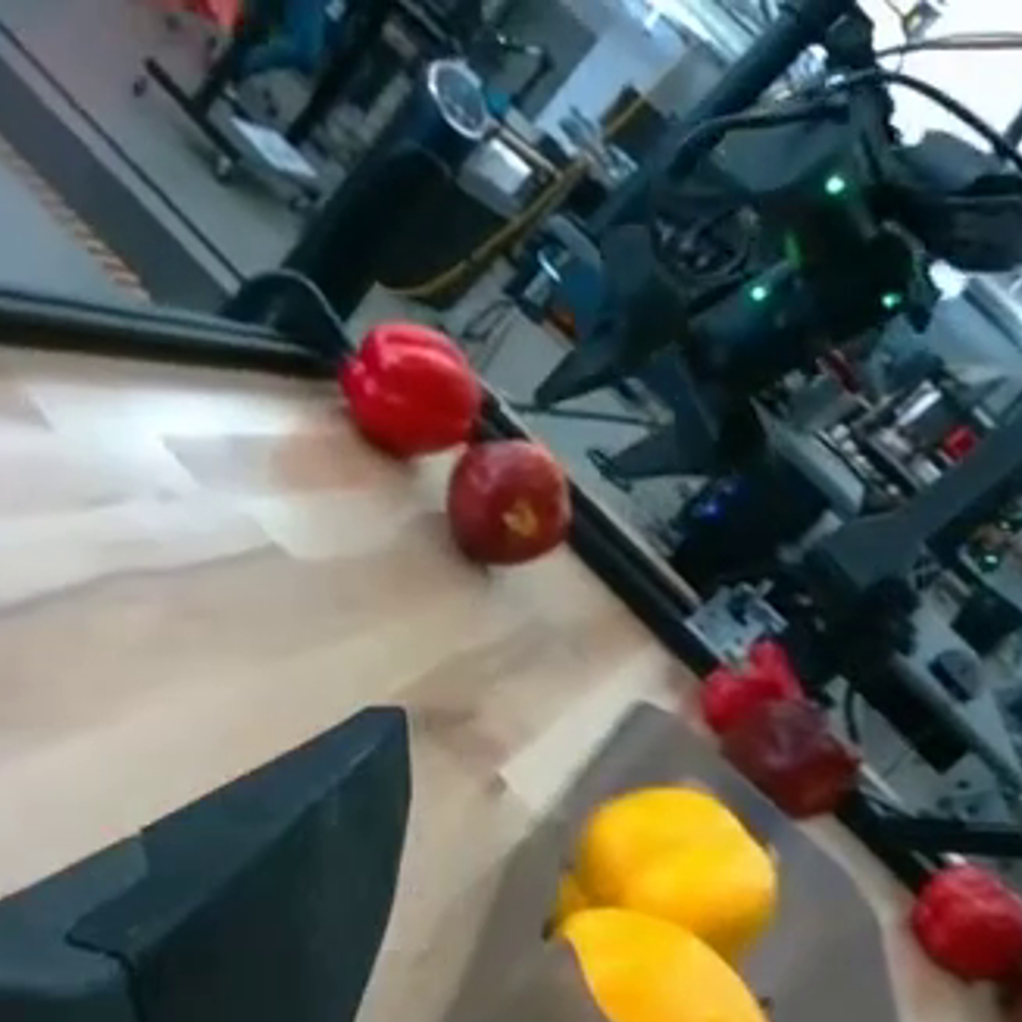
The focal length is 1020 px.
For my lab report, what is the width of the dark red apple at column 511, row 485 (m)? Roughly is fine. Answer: Edge to edge, the dark red apple at column 511, row 485 spans 0.07 m.
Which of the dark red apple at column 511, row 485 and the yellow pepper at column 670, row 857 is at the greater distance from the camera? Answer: Of the two, the dark red apple at column 511, row 485 and the yellow pepper at column 670, row 857, the farther is the dark red apple.
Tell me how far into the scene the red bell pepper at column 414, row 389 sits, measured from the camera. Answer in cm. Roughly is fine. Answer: From the viewpoint of this photo, the red bell pepper at column 414, row 389 is 63 cm away.
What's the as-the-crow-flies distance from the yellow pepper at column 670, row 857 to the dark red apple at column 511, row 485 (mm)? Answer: distance from the yellow pepper at column 670, row 857 to the dark red apple at column 511, row 485 is roughly 297 mm
